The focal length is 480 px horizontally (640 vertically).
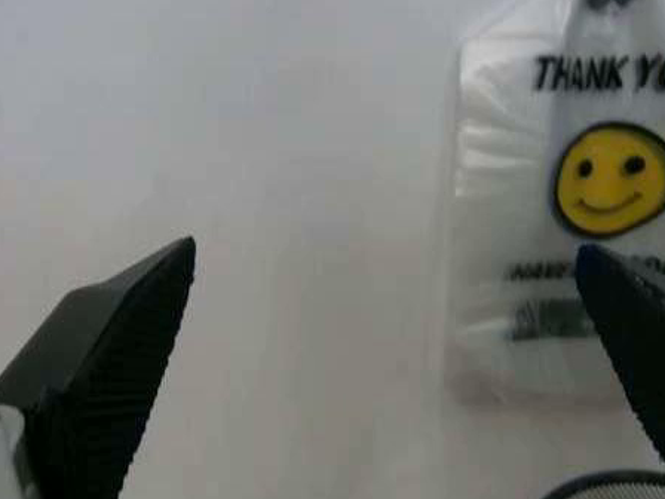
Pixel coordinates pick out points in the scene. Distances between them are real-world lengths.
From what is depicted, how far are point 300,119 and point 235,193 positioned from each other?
0.293ft

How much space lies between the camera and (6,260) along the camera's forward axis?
52.3cm

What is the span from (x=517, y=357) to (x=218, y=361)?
328 millimetres

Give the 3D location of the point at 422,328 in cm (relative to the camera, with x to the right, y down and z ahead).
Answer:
(10.1, 6.6, 53.4)

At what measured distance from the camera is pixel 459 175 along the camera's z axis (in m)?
0.473

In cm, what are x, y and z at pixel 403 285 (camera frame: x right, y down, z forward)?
(7.7, 3.0, 52.3)

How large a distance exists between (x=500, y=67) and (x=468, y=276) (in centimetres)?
15.6

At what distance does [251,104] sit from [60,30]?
19.0 centimetres

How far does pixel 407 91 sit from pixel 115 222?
0.319 meters

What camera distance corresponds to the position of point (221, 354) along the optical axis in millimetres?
543

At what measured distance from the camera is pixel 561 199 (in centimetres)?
47.1

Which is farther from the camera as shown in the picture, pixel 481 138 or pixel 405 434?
pixel 405 434

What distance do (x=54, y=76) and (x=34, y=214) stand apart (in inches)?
4.38

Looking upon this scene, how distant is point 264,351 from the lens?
1.778 ft

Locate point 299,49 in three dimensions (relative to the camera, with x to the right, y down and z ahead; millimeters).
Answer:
(-32, -146, 473)

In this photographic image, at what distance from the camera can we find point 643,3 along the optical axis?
45.0 cm

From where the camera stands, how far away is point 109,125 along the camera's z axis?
490 mm

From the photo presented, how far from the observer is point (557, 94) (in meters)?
0.450

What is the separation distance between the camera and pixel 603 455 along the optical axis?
567mm

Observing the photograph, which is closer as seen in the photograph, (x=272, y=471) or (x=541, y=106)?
(x=541, y=106)
